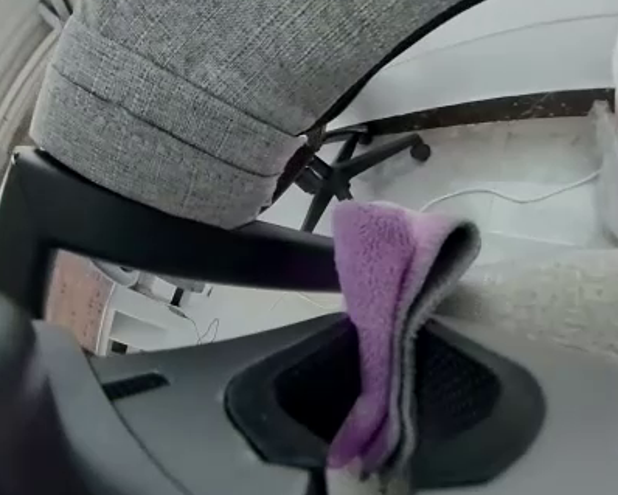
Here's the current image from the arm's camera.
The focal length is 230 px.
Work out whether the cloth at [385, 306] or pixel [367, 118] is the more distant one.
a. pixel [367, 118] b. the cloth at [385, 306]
a
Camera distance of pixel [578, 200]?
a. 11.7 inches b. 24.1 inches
a
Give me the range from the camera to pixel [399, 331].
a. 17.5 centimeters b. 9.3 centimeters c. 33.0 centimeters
b
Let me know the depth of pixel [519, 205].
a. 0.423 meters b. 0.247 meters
a
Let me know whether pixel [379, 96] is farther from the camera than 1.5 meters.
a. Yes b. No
b
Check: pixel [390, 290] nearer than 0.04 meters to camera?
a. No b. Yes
a
